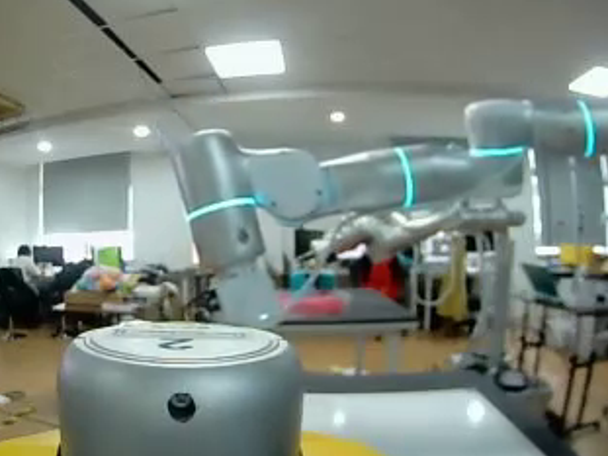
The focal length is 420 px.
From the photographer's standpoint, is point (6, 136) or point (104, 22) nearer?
point (104, 22)

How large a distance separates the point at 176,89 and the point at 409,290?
315.1 cm

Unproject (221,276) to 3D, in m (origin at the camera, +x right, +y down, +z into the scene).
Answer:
(-0.110, 0.066, 0.546)

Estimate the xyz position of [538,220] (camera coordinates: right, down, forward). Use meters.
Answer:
(3.114, -0.155, 4.797)

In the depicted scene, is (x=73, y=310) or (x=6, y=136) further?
(x=6, y=136)

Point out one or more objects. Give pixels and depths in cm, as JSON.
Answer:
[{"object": "probe", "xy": [182, 441], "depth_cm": 6.3}]

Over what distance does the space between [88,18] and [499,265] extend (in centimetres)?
299.8

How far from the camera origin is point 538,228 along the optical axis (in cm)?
474.4

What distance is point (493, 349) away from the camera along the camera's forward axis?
224.3 cm

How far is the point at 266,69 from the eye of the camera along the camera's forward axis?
3.517 m

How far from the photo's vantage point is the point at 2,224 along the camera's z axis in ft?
14.912

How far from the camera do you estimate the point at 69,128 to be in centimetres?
403.2

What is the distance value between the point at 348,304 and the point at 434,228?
513 mm

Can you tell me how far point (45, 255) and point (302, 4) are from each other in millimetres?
4452

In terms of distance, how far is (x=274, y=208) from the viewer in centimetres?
58.5

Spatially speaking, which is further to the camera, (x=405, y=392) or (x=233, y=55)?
(x=233, y=55)

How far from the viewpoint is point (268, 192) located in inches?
22.85

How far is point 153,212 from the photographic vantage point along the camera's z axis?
4.907m
